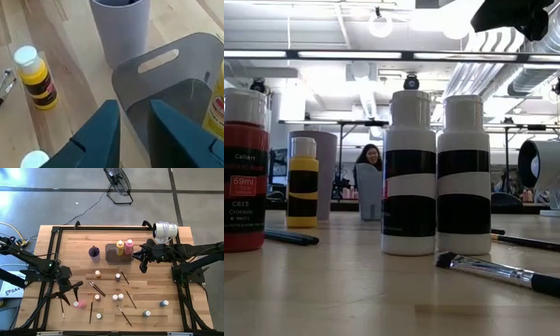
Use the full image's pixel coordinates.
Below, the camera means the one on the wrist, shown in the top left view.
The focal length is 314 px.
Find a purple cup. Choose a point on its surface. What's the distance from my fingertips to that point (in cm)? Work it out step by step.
Where the fingertips would meet: pixel (137, 109), depth ≈ 10.9 cm
Purple cup: pixel (119, 13), depth ≈ 34.8 cm
Forward = object depth - fingertip depth = 34.8 - 10.9 = 23.9 cm
Right of the fingertips ≈ 0.3 cm
Down from the fingertips ≈ -6.6 cm
Distance = √(forward² + right² + down²) = √(23.9² + 0.3² + (-6.6)²) = 24.8 cm
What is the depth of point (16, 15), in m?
0.54
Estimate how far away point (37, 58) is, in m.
0.36
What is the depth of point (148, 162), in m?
0.36
